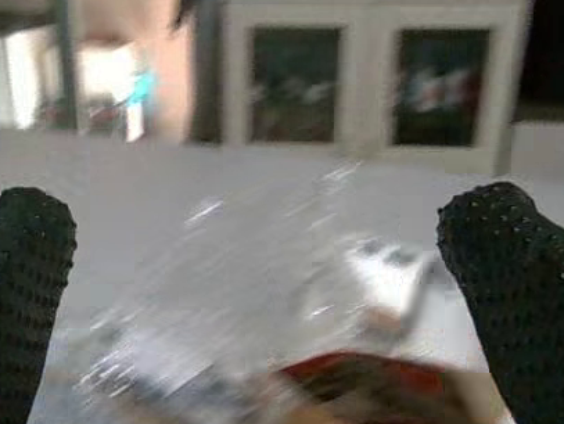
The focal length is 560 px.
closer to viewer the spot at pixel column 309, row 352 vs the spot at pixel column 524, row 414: The spot at pixel column 524, row 414.
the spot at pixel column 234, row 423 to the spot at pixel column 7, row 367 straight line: 0.146 m.
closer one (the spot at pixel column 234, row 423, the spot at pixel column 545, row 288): The spot at pixel column 545, row 288.
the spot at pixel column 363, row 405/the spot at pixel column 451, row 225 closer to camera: The spot at pixel column 451, row 225.
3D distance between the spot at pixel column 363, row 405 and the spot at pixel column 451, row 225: 0.135 m.
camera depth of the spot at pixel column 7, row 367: 0.070 m.
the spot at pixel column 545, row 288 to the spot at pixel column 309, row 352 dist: 0.172 m.
